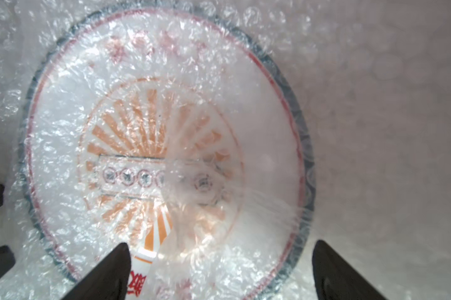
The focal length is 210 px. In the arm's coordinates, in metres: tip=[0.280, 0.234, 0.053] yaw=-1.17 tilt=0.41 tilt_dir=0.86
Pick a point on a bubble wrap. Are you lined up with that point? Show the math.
Bubble wrap: pixel (386, 34)
Where the gripper would land: (229, 217)
Gap right in the picture ≈ 0.079 m
Gap up in the picture ≈ 0.100 m
Picture right, in the arm's axes = (cos(yaw), sin(yaw)) = (cos(-1.17), sin(-1.17)) = (0.390, -0.921)
Picture up, in the arm's axes = (-sin(yaw), cos(yaw)) = (0.921, 0.390)
Move = gap right · picture right + gap up · picture up = 0.079 · (0.390, -0.921) + 0.100 · (0.921, 0.390) = (0.123, -0.034) m
New position = tip + move = (0.280, 0.234) + (0.123, -0.034) = (0.403, 0.200) m
Length of the move = √(0.123² + (-0.034)²) = 0.128 m
Lined up (within 0.02 m)? 0.128 ≥ 0.02, so no
